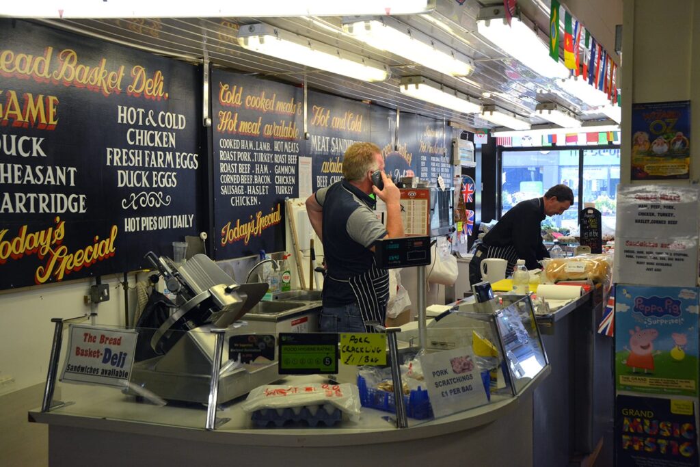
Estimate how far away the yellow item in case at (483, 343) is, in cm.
278.9
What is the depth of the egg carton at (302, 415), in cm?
246.9
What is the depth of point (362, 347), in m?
2.512
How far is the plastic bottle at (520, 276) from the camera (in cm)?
454.3
